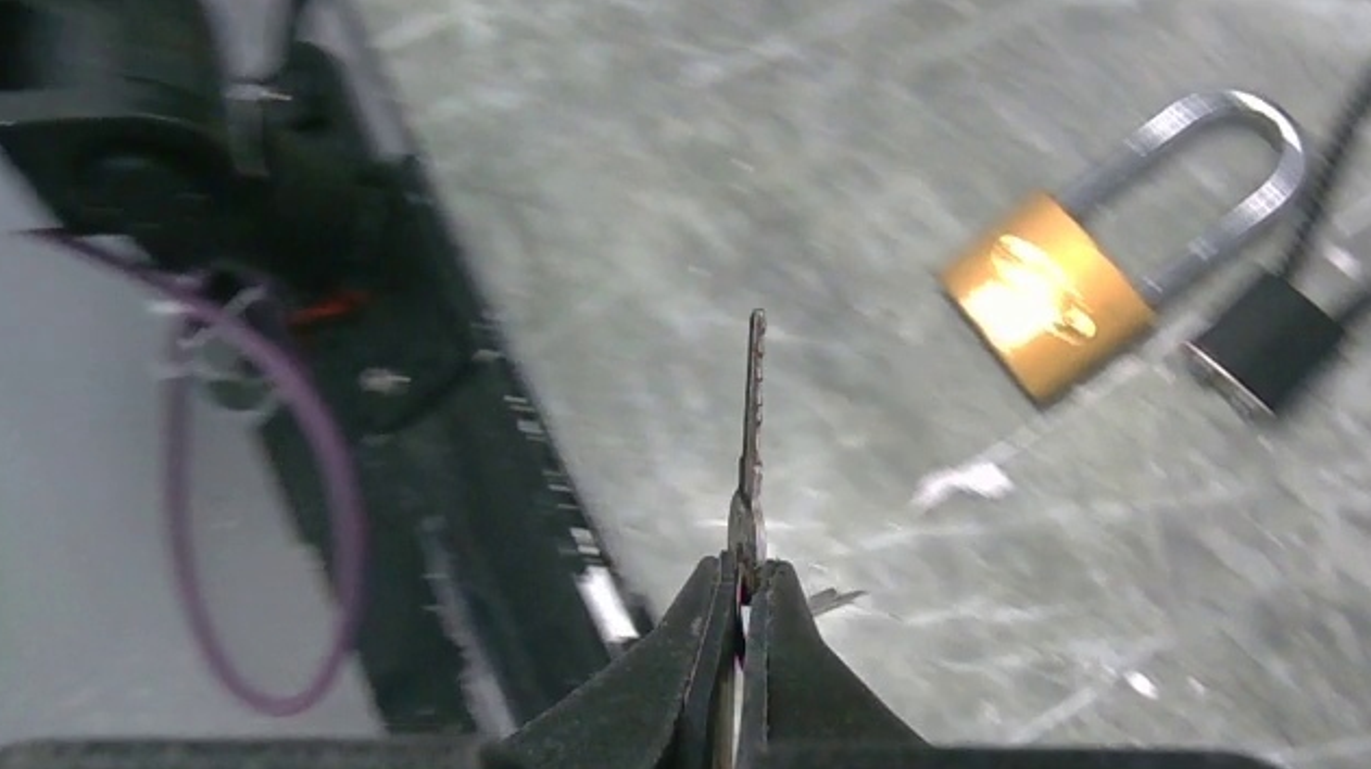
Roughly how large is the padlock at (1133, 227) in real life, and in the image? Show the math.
True size ≈ 11.8 cm
Edge pixels: (986, 343), (1281, 111)
Size in pixels = sqrt((1281 - 986)^2 + (343 - 111)^2) = 375 px
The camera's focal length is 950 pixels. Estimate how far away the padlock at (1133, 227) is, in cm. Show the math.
Depth = focal length * true size / size in pixels = 950 * 11.8 / 375 = 29.9 cm
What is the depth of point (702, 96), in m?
0.38
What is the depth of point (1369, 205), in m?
0.28
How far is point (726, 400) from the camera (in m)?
0.35
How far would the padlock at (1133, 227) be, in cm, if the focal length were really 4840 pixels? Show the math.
Depth = focal length * true size / size in pixels = 4840 * 11.8 / 375 = 152.3 cm
